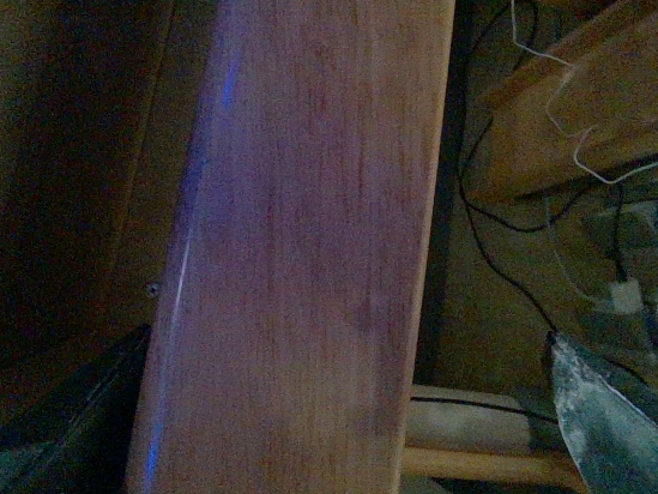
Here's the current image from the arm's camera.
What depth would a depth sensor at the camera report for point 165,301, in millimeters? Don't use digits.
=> seventy-five millimetres
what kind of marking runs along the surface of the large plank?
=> fine wood grain lines
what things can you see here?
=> a long wooden plank, some black and white cables, a white plug, other wooden pieces and two dark gripper fingers.
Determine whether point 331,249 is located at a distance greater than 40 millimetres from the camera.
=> yep
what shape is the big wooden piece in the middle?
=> it's a long, flat rectangular shape with a rounded edge.
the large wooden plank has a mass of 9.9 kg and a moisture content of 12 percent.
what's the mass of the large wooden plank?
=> 9.9 kg
